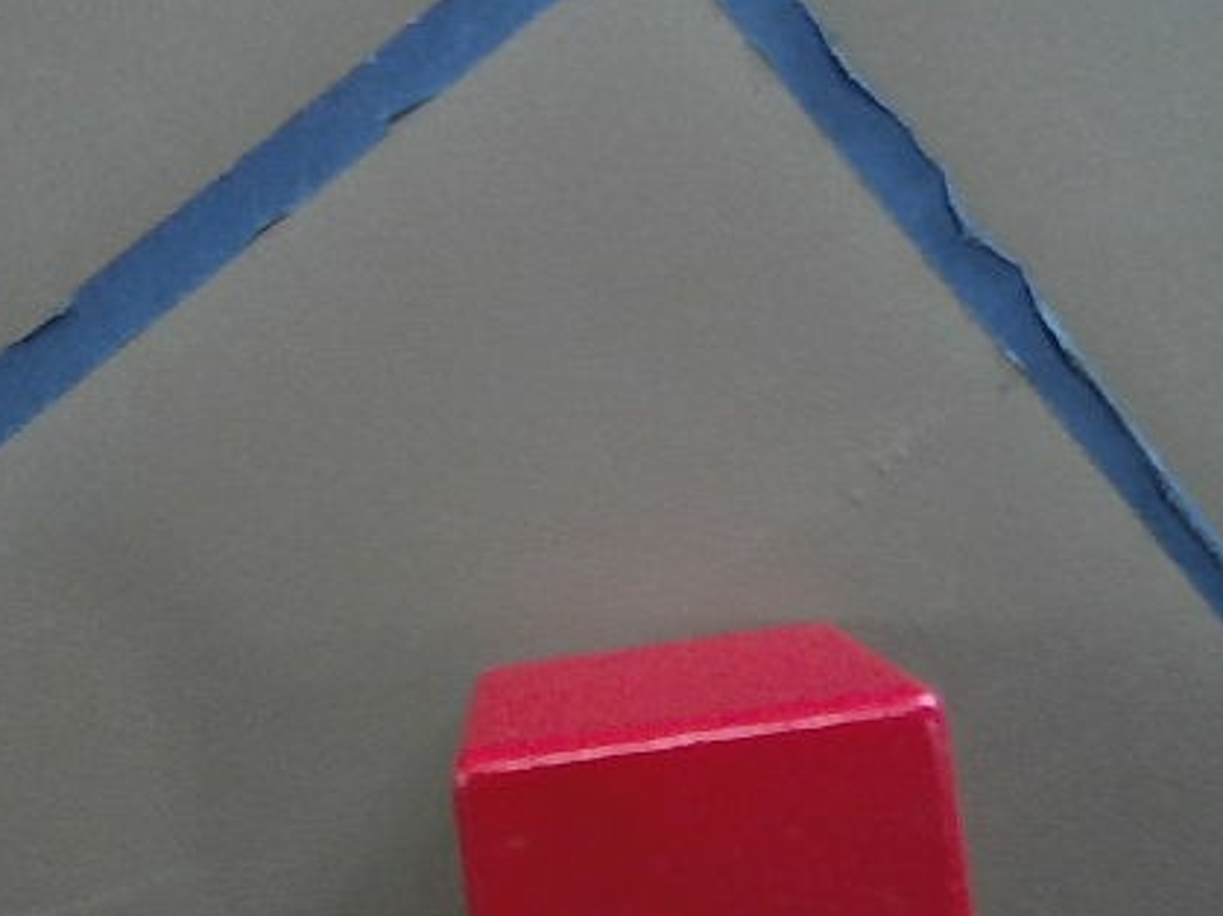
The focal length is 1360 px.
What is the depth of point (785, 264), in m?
0.183
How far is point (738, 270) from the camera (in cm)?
18.3
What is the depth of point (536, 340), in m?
0.182
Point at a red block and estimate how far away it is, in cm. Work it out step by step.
Position in the image: (709, 826)
Endpoints: (473, 915), (960, 852)
Size in the image = sqrt((960 - 473)^2 + (915 - 852)^2) = 491 px
True size: about 4.8 cm
Depth = focal length * true size / size in the image = 1360 * 4.8 / 491 = 13.3 cm
